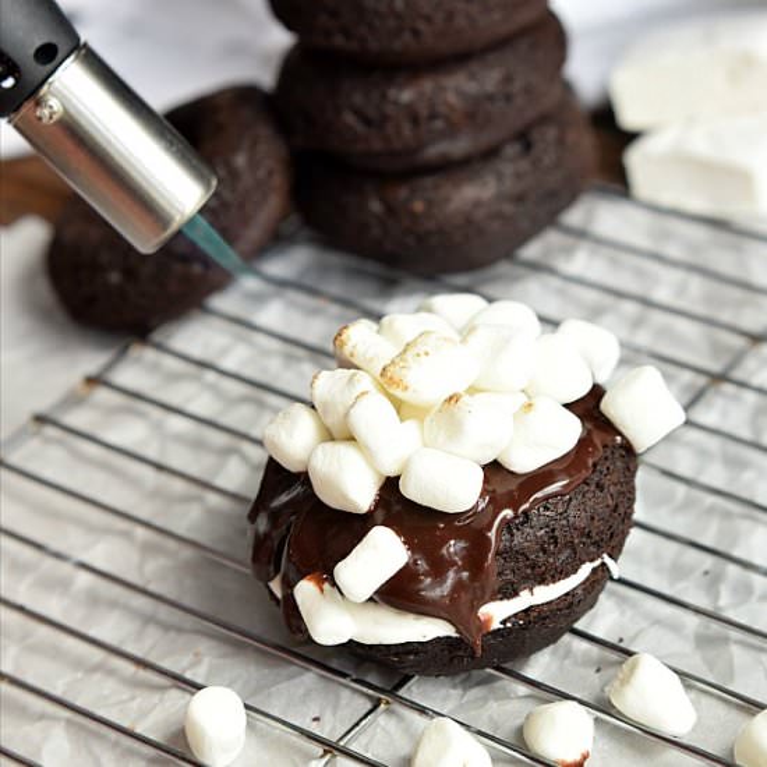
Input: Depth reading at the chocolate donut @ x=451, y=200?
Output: 50.5cm, roughly.
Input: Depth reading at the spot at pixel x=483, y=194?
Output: 50.8cm, roughly.
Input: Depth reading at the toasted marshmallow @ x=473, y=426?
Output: 37.7cm, roughly.
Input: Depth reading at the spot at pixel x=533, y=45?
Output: 50.1cm, roughly.
